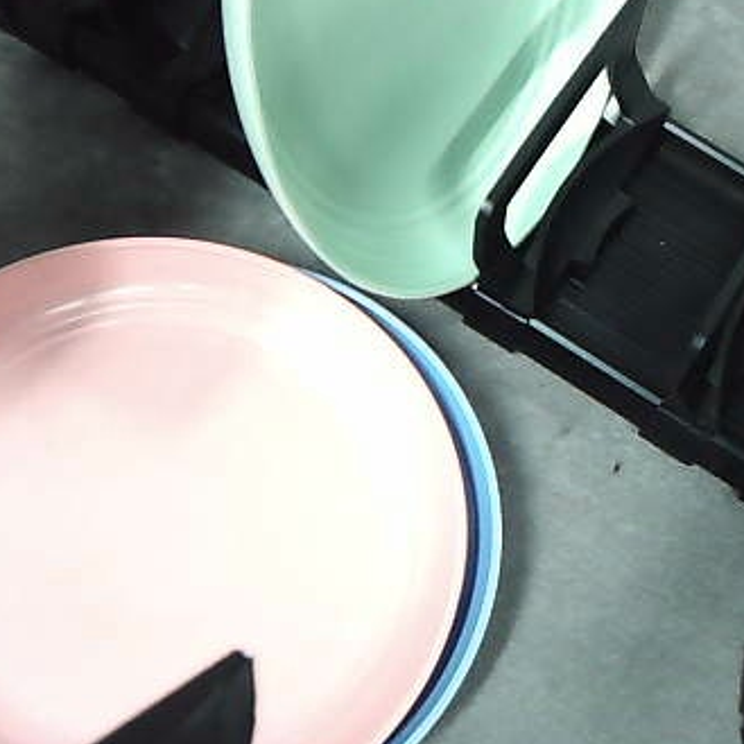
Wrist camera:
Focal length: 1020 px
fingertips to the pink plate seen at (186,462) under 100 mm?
no
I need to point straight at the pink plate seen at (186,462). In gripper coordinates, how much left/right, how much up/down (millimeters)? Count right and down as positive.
[-113, 70]
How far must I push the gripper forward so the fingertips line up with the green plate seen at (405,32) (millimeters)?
254
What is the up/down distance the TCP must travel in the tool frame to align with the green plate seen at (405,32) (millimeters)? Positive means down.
-75
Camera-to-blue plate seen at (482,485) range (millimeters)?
363
